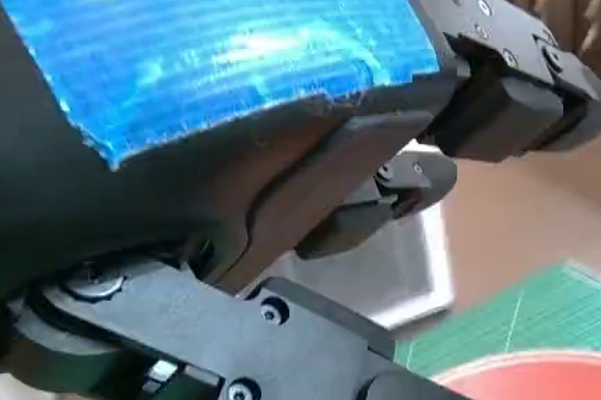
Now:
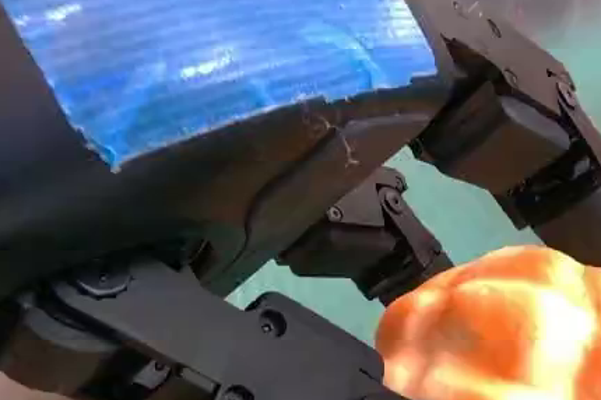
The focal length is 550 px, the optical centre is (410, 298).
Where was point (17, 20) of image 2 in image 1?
moved
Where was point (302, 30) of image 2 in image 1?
moved
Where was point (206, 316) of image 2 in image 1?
on the gripper
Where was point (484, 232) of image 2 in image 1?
out of view
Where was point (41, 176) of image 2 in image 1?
on the gripper
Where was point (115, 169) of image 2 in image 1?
on the gripper
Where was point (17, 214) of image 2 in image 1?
on the gripper
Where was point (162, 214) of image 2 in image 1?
on the gripper
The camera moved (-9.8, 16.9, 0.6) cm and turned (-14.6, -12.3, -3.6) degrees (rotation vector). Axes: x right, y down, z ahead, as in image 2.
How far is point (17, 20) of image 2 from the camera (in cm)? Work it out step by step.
In image 1: it moved, so can't triangulate
Depth ≈ 5.1 cm
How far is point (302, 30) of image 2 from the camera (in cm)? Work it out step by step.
In image 1: it moved, so can't triangulate
Depth ≈ 6.3 cm
